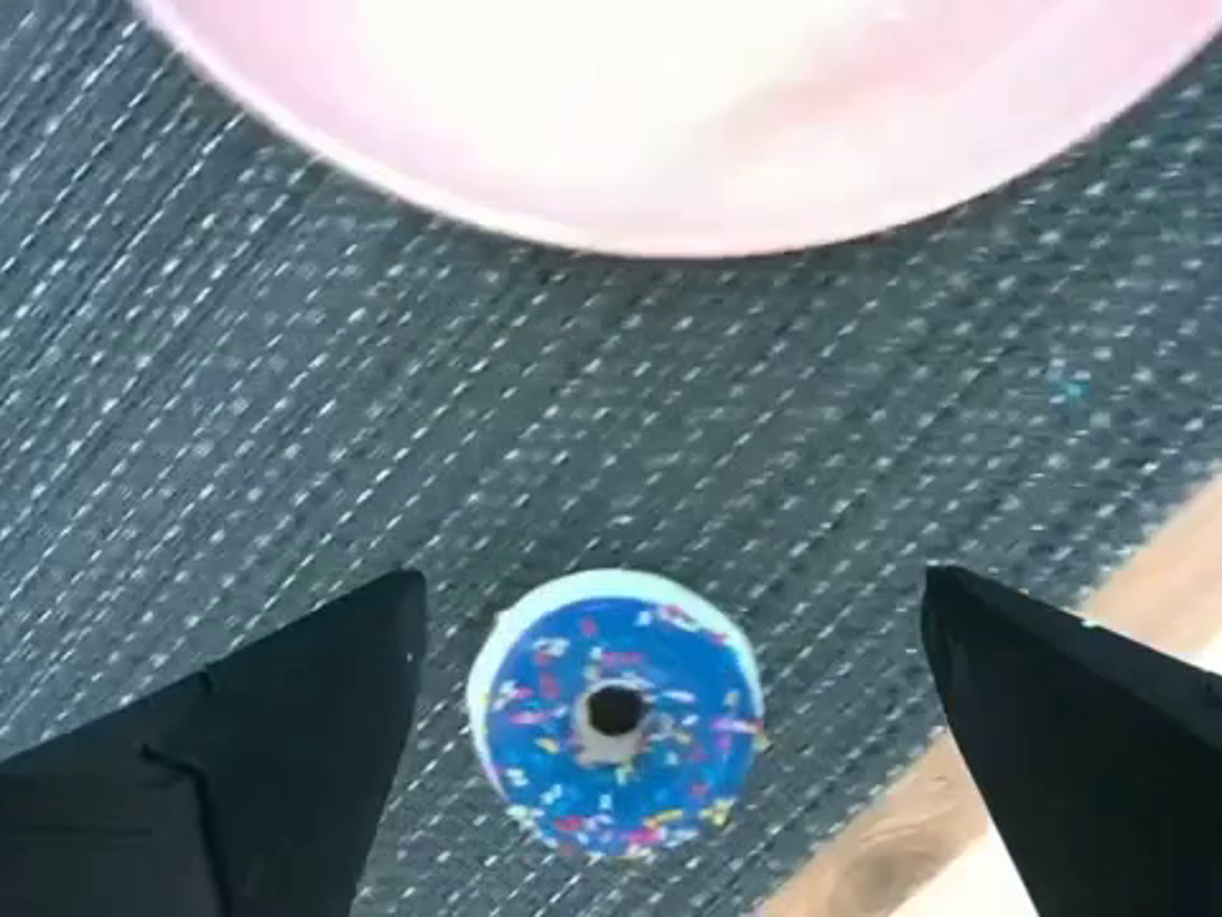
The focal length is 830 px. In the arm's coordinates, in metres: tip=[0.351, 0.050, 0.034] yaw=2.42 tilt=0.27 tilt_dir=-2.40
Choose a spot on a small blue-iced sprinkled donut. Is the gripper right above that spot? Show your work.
Small blue-iced sprinkled donut: pixel (614, 704)
Where the gripper would land: (663, 568)
Gap right in the image ≈ -0.008 m
Gap up in the image ≈ -0.022 m
Image right, in the arm's axes = (cos(yaw), sin(yaw)) = (cos(2.42), sin(2.42)) = (-0.751, 0.661)
Image up, in the arm's axes = (-sin(yaw), cos(yaw)) = (-0.661, -0.751)
Move = gap right × image right + gap up × image up = -0.008 × (-0.751, 0.661) + (-0.022) × (-0.661, -0.751) = (0.021, 0.011) m
New position = tip + move = (0.351, 0.050) + (0.021, 0.011) = (0.372, 0.061) m
Distance to move = √(0.021² + 0.011²) = 0.024 m
Lined up (within 0.02 m)? 0.024 ≥ 0.02, so no
